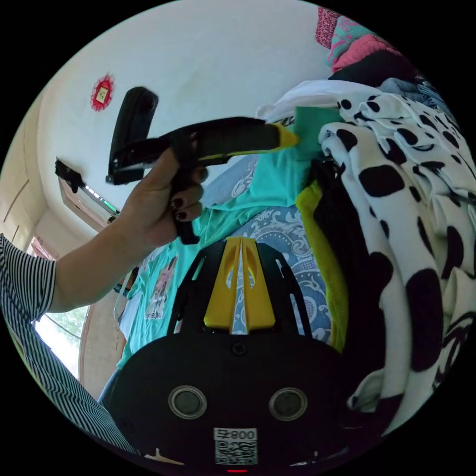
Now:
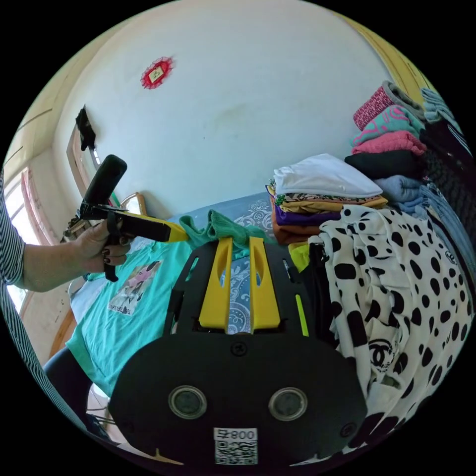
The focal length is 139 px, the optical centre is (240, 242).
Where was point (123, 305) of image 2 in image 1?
[155, 311]
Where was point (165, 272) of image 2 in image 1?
[181, 267]
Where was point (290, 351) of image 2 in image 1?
on the gripper
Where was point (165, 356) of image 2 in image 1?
on the gripper
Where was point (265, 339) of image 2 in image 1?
on the gripper
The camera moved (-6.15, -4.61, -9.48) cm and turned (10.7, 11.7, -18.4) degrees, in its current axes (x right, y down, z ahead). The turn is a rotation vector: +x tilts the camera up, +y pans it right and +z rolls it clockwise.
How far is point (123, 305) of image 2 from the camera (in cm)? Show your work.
Same point in image 1: (155, 311)
Lens distortion: too large to triangulate
Depth by eye ~ 53.1 cm
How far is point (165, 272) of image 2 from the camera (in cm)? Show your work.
Same point in image 1: (181, 267)
Lens distortion: too large to triangulate
Depth by eye ~ 62.9 cm
